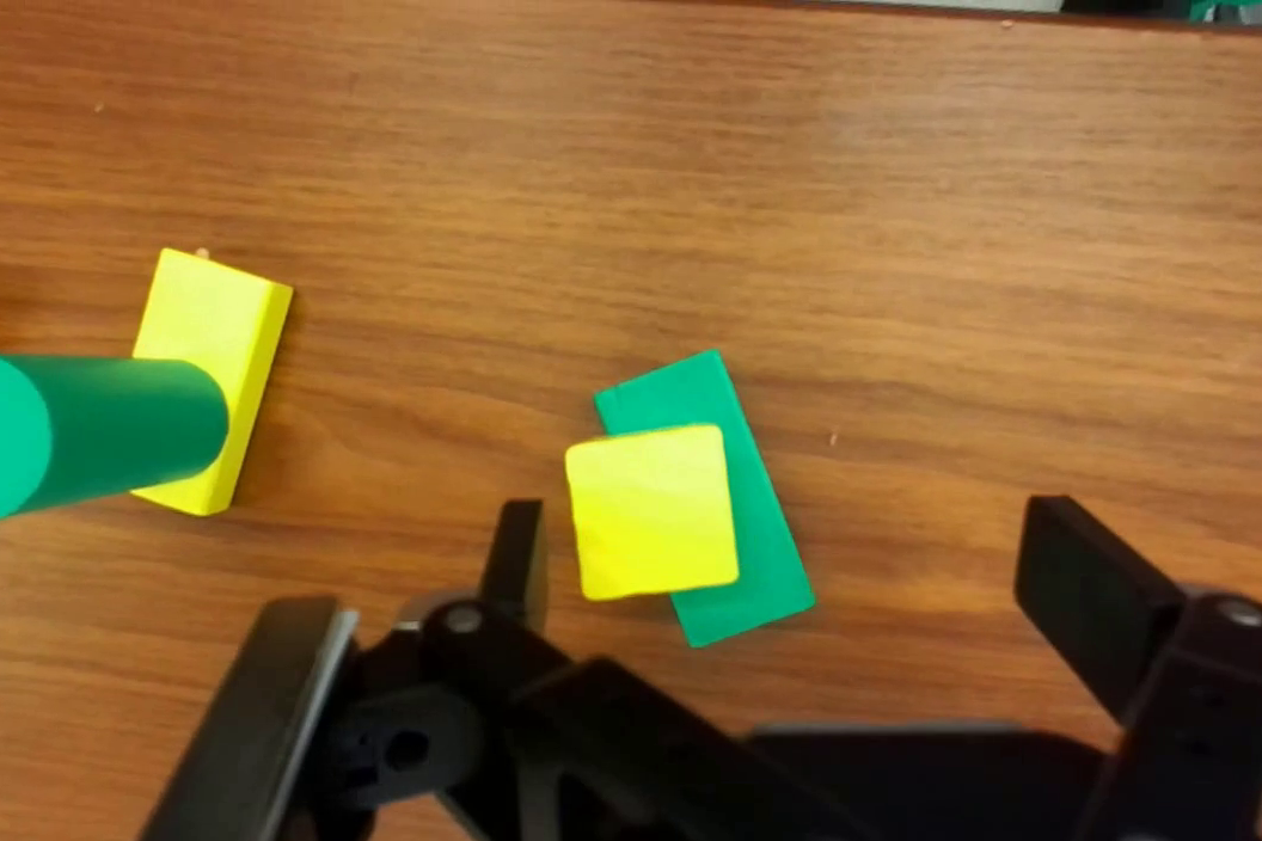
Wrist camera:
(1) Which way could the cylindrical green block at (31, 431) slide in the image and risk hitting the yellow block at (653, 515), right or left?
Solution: right
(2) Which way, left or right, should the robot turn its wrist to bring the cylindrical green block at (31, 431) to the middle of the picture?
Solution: left
